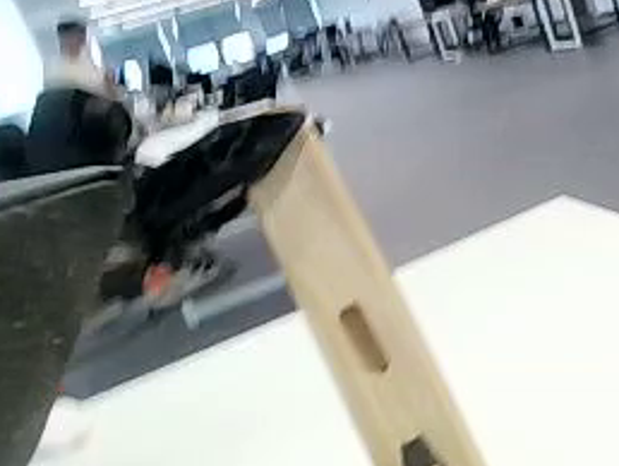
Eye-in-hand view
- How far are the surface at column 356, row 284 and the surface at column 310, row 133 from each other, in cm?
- My estimate is 6 cm.
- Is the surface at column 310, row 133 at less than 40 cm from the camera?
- Yes
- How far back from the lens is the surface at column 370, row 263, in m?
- Maybe 0.28 m.
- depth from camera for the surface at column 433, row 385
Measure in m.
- The camera is 0.28 m from the surface at column 433, row 385.
